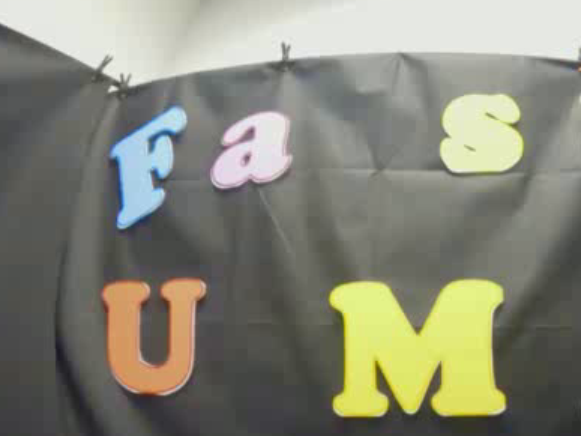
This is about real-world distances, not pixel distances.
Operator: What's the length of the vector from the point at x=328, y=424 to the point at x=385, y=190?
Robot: 59.9 cm.
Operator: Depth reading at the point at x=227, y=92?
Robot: 141.2 cm.
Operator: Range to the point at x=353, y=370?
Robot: 95.9 cm.
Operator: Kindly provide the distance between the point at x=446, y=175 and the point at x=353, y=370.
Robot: 53.0 cm.
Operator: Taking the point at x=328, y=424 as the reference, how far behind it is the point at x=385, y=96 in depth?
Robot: 25.7 cm.
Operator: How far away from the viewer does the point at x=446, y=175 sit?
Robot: 105.3 cm.
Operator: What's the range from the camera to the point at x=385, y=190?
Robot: 108.9 cm.
